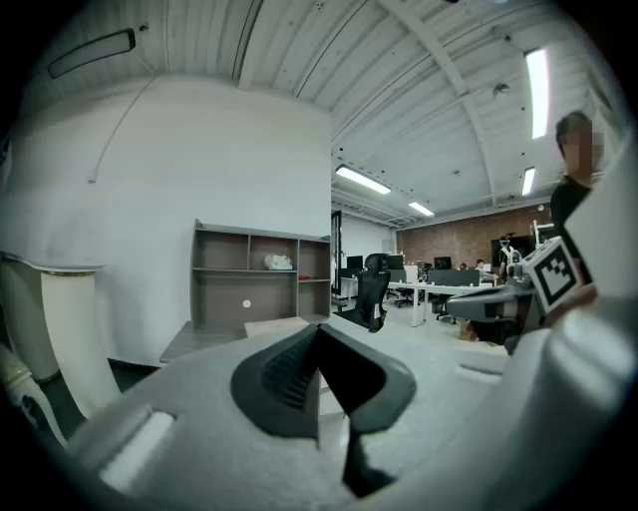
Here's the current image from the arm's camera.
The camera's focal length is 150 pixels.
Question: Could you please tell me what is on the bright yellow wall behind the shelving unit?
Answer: The wall behind the shelving unit is actually white, not bright yellow.

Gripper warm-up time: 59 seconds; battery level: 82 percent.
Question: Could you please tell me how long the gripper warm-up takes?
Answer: 59 seconds

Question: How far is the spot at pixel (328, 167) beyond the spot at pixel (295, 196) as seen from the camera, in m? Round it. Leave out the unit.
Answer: 0.2

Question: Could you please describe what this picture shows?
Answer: A wide-angle view past a dark gripper shows an office with a grey shelving unit against a white wall, desks and chairs further back, and a person in a dark top standing on the right.

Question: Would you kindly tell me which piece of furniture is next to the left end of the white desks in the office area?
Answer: A black office chair is next to the left end of the white desks.

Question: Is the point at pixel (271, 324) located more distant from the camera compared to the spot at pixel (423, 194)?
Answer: no

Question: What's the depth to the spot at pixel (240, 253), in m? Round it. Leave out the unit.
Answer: 0.9

